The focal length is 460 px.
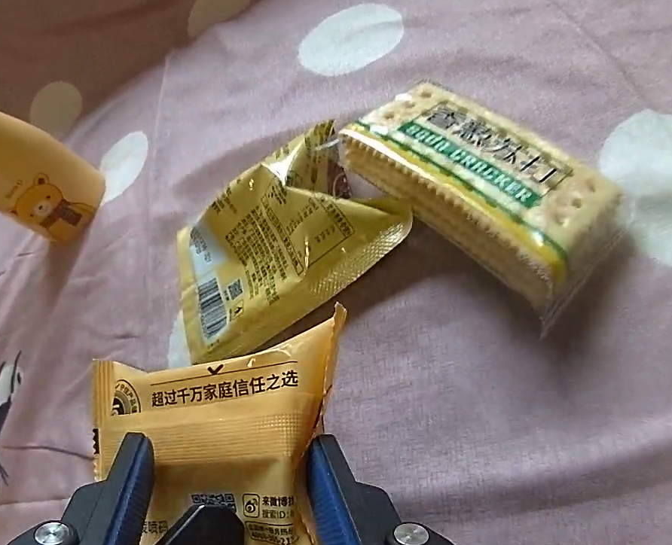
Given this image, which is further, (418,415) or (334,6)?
(334,6)

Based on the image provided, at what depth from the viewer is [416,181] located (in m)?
0.16

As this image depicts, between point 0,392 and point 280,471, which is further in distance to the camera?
point 0,392

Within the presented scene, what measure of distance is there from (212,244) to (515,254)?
0.13m

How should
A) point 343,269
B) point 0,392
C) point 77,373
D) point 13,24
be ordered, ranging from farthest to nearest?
point 13,24 > point 0,392 > point 77,373 > point 343,269

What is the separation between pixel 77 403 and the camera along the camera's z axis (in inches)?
8.63

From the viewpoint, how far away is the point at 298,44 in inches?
10.77

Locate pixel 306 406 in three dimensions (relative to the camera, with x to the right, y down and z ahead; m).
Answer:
(-0.006, 0.030, 0.102)

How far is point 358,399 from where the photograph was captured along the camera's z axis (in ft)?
0.53

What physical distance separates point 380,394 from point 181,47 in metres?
0.34

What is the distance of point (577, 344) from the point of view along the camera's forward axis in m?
0.14

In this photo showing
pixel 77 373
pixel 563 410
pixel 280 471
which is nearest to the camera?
pixel 280 471

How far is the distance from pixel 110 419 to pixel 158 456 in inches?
0.85

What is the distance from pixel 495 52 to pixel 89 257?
0.27 metres

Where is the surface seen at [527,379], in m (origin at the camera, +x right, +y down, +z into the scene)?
(0.063, 0.032, 0.139)

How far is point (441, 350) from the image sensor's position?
0.16 meters

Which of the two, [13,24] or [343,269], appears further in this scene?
[13,24]

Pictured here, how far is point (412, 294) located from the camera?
170 millimetres

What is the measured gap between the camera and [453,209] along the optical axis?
14.8 centimetres

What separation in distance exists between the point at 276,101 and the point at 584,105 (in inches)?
6.52

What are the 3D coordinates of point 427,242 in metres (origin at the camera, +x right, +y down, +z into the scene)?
(0.035, -0.012, 0.176)

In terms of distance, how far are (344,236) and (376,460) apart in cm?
8.0

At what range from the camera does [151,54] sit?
374 millimetres
